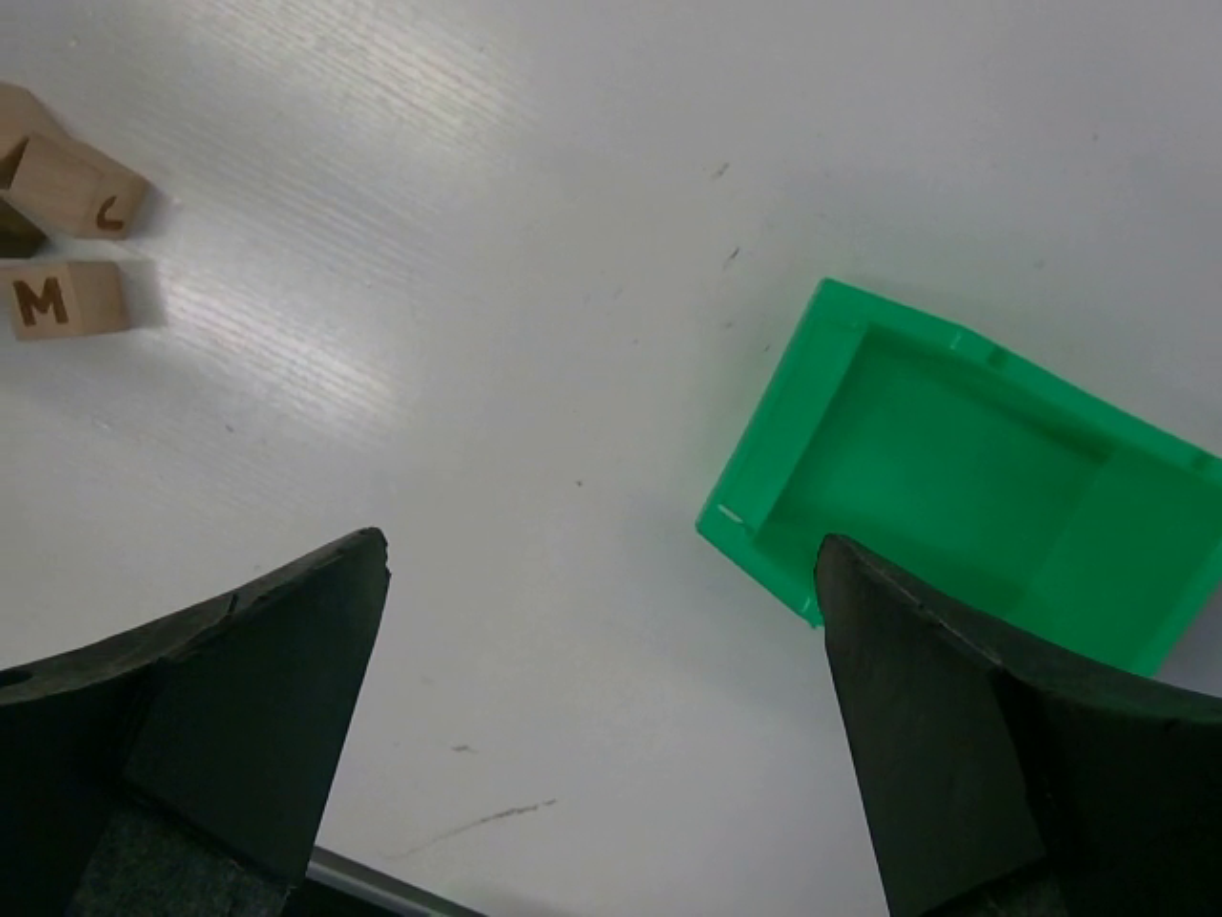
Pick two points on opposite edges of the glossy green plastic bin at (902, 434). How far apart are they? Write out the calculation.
Actual size: about 18.4 cm
Opposite edges: (758, 408), (1184, 627)
Size in the image = sqrt((1184 - 758)^2 + (627 - 408)^2) = 479 px
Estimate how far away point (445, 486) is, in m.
0.353
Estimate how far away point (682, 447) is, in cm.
34.9
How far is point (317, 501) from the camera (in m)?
0.354
